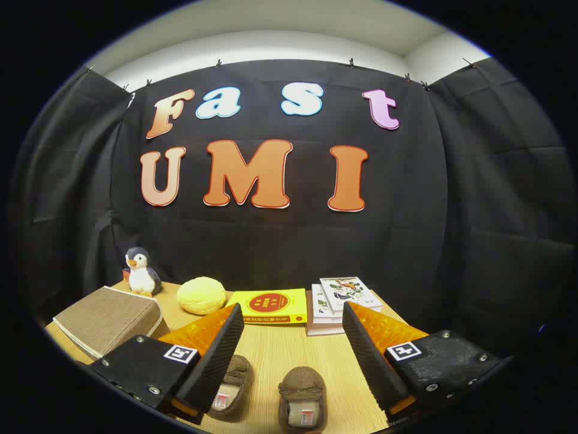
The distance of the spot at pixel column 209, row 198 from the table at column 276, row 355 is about 737 mm.
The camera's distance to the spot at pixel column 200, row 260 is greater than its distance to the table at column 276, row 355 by 483 mm.
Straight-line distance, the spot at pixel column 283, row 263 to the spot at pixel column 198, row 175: 597 mm.
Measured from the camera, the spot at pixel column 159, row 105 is 813 mm away.
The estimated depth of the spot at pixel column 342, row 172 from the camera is 826 mm.
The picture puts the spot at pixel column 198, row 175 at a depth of 820 mm.
